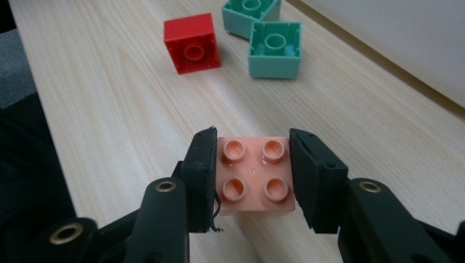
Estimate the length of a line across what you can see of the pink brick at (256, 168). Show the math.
Actual span: about 3.0 cm
Edge pixels: (256, 137), (256, 210)
Span in the image = 210 - 137 = 73 px
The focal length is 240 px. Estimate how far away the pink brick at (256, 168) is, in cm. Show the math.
Distance = focal length * actual span / span in the image = 240 * 3.0 / 73 = 9.9 cm
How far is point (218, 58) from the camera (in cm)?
16.5
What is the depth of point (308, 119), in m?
0.146
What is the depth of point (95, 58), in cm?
18.8
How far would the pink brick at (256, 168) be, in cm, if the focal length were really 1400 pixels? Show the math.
Distance = focal length * actual span / span in the image = 1400 * 3.0 / 73 = 57.5 cm
